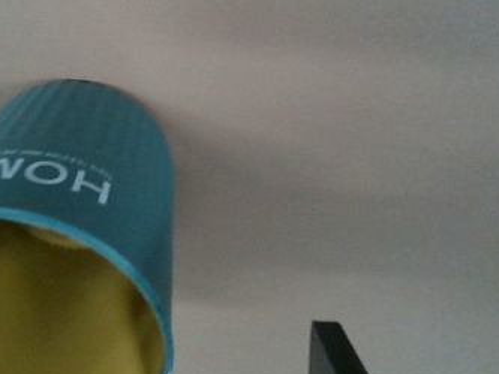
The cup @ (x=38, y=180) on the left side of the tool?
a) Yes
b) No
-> a
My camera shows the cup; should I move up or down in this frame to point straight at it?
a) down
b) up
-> b
